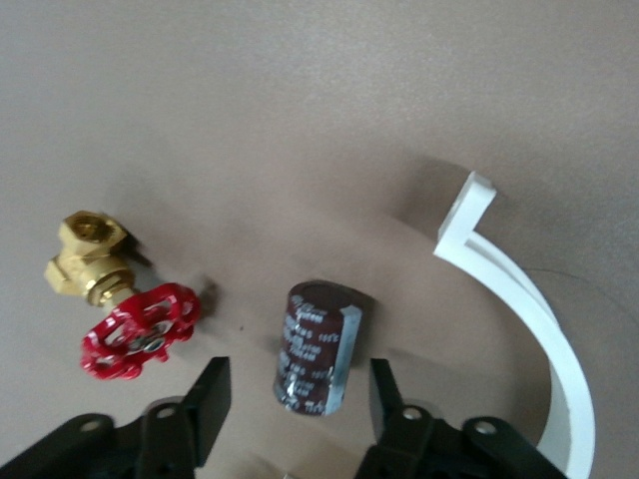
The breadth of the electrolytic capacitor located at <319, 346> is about 0.028 metres.
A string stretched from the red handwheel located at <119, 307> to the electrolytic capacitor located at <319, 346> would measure 0.078 metres.
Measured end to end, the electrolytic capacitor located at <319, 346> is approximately 0.051 metres.
